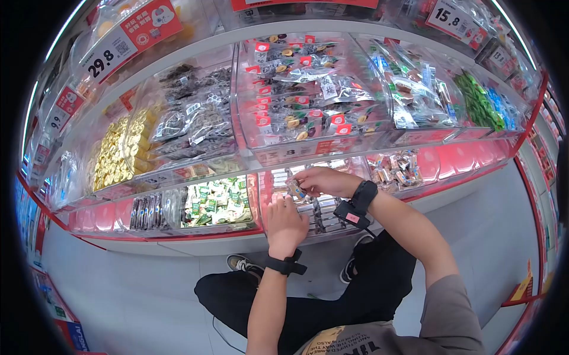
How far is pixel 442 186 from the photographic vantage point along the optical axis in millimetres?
461

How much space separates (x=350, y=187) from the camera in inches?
12.94

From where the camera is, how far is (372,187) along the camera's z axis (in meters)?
0.31

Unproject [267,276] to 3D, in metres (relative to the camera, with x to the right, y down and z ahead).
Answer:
(-0.051, 0.183, 0.312)

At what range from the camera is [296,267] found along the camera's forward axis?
32.2 centimetres

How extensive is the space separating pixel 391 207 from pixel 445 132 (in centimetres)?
24.9

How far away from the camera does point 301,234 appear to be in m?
0.35

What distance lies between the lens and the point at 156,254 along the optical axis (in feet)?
2.82

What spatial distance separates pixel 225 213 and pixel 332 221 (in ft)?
0.94

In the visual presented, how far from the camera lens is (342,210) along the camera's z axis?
0.33m

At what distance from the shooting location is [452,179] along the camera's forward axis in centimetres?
43.7

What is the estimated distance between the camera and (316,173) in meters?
0.35

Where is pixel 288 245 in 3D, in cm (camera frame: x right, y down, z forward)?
(-0.9, 12.2, 33.2)

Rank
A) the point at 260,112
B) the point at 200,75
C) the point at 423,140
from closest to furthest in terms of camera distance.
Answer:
1. the point at 260,112
2. the point at 423,140
3. the point at 200,75

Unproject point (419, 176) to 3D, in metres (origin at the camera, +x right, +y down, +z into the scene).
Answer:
(0.399, -0.013, 0.474)

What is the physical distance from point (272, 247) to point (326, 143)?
8.74 inches

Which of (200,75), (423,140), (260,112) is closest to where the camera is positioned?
(260,112)

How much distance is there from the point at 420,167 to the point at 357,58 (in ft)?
1.31

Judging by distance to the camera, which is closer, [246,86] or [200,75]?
[246,86]

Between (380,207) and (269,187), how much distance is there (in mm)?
314

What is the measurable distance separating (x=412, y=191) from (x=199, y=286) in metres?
0.64

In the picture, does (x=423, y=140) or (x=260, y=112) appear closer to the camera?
(x=260, y=112)

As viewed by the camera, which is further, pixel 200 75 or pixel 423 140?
pixel 200 75
